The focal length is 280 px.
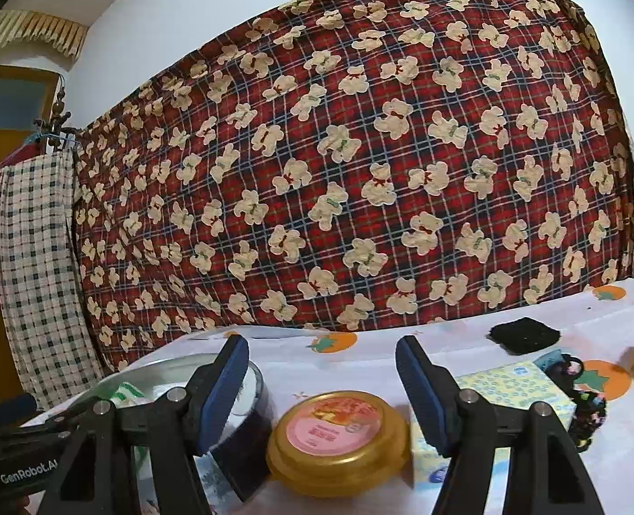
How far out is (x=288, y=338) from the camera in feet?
1.848

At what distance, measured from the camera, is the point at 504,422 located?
60 mm

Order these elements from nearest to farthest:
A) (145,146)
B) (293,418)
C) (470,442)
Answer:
(470,442) < (293,418) < (145,146)

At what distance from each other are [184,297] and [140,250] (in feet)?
0.636

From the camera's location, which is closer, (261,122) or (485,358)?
(485,358)

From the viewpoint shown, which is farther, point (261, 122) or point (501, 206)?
point (261, 122)

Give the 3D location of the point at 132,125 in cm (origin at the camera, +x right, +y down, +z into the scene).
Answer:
(-55.4, -40.1, 61.9)

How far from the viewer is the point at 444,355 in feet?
1.167

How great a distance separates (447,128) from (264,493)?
56.4 cm

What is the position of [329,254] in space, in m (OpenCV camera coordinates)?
(0.022, -0.006, 0.501)

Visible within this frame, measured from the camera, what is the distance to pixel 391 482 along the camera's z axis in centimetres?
15.9

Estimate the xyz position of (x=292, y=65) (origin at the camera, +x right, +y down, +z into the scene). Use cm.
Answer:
(-5.4, -41.2, 48.5)

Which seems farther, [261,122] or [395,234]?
[261,122]

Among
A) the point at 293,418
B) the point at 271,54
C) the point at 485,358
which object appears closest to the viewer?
the point at 293,418

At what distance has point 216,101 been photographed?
544mm

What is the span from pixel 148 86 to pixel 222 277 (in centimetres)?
61.9

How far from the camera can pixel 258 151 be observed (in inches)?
19.79

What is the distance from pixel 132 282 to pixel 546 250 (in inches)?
42.86

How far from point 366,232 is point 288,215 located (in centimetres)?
14.7

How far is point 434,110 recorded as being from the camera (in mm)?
411

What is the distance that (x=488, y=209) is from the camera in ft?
1.357

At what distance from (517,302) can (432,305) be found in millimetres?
187

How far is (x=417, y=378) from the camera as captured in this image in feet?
0.291
